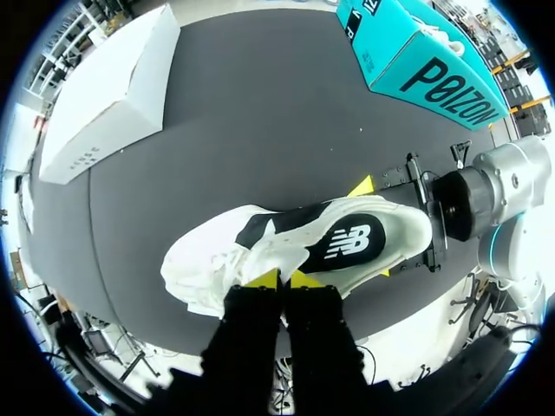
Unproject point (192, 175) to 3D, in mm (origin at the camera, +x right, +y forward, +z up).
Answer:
(-119, 223, 39)

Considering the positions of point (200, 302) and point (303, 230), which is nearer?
point (303, 230)

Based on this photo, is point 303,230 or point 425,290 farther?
point 425,290

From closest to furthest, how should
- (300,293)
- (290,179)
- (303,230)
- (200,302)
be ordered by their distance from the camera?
(300,293), (303,230), (200,302), (290,179)

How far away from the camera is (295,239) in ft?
0.400

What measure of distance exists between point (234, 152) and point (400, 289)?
0.341m

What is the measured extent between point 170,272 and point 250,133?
0.197m

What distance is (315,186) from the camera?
23.2 cm

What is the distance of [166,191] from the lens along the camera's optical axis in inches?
8.68

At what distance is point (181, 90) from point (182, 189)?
168 mm

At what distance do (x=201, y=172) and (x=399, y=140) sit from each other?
0.306 m

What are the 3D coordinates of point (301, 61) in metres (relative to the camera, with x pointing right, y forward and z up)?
(0.033, 0.234, 0.236)

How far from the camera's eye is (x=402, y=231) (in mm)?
157

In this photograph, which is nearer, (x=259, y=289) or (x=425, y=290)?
(x=259, y=289)

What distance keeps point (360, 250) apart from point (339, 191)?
3.25 inches

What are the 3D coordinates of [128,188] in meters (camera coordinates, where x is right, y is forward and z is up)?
(-0.244, 0.216, 0.025)

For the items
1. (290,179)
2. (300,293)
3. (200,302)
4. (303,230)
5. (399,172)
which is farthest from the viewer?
(290,179)

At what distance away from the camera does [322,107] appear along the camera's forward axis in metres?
0.235

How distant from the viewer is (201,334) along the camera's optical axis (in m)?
0.219

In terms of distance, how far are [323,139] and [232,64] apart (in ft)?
0.645

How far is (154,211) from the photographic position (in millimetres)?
219

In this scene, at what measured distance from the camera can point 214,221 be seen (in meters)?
0.210

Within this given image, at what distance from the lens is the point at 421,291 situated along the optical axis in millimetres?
244
